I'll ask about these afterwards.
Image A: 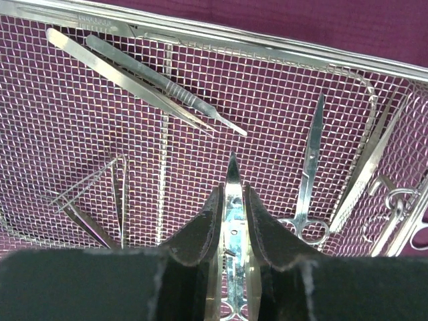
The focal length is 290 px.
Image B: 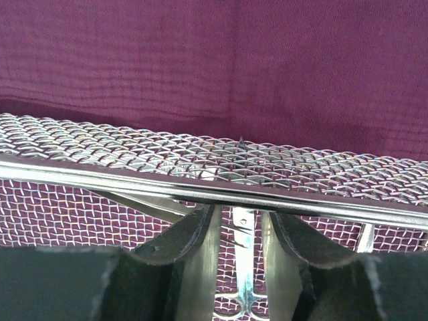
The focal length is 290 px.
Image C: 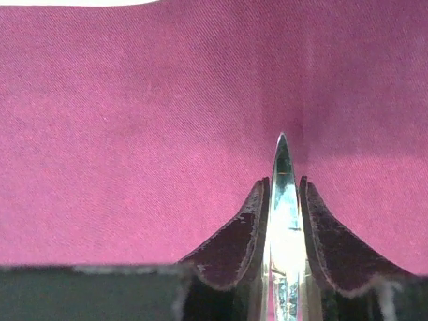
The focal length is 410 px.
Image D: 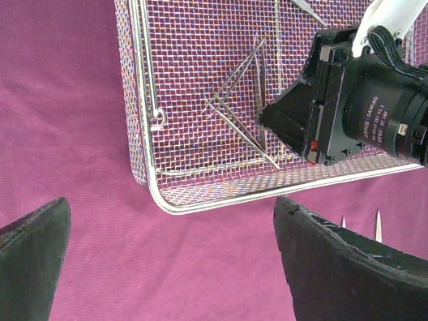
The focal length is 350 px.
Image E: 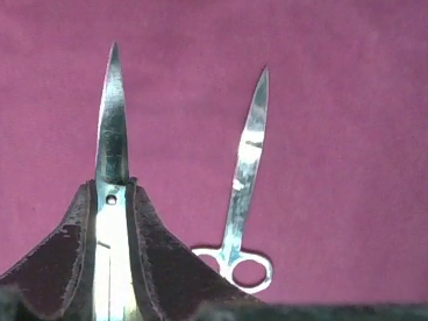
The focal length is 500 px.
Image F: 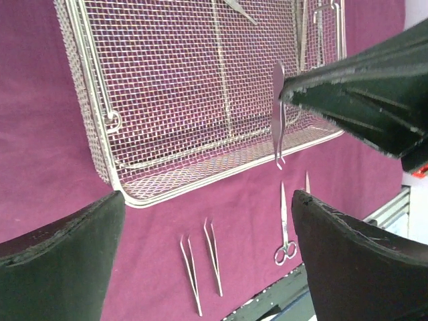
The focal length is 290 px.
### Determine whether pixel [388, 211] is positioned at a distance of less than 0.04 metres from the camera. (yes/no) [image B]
no

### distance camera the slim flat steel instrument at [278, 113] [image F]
0.195 metres

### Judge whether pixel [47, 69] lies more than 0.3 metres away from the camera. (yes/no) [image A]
no

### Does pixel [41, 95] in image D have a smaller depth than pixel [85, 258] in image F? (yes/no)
no

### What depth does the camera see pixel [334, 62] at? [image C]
0.134 metres

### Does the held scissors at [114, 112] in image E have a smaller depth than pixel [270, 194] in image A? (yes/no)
yes

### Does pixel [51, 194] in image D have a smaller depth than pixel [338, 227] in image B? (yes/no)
no

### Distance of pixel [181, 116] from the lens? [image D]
0.326 metres

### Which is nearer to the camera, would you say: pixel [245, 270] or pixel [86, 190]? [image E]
pixel [86, 190]

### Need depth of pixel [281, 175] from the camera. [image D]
0.367 metres

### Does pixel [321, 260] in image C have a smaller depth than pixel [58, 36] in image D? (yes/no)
yes

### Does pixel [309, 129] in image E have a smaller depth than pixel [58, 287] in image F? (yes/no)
no

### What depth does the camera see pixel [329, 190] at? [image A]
0.235 metres

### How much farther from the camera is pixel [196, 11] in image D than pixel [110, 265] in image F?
0.200 metres

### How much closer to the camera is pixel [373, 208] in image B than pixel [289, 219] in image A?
0.164 metres

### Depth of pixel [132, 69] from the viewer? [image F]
0.281 metres

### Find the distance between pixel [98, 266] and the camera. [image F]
0.112 metres

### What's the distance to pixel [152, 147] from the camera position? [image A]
0.236 metres

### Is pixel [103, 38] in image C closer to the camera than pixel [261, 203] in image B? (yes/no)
no

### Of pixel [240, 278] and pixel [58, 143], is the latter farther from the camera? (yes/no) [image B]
no

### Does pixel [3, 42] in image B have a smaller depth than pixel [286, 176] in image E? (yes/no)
yes

